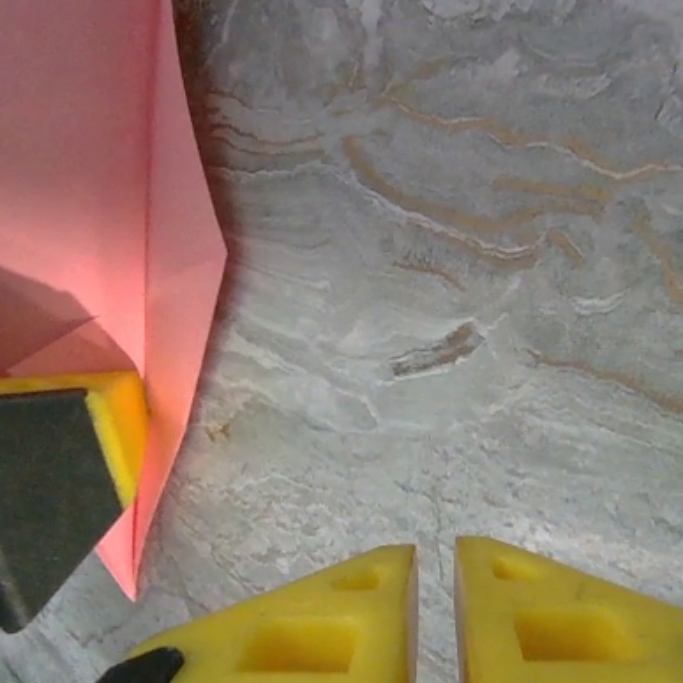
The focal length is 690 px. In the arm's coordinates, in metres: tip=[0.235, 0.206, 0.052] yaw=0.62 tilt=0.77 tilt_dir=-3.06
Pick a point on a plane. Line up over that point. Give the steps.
Plane: at (39, 119)
Spot straight below the gripper: (573, 496)
Gap right in the picture ≈ -0.133 m
Gap up in the picture ≈ 0.082 m
Picture right, in the arm's axes = (cos(yaw), sin(yaw)) = (cos(0.62), sin(0.62)) = (0.814, 0.581)
Picture up, in the arm's axes = (-sin(yaw), cos(yaw)) = (-0.581, 0.814)
Move = gap right × picture right + gap up × picture up = -0.133 × (0.814, 0.581) + 0.082 × (-0.581, 0.814) = (-0.156, -0.011) m
Goal = tip + move = (0.235, 0.206) + (-0.156, -0.011) = (0.079, 0.195) m
Length of the move = √((-0.156)² + (-0.011)²) = 0.156 m
Lined up to begin with (within 0.02 m)? 0.156 ≥ 0.02, so no
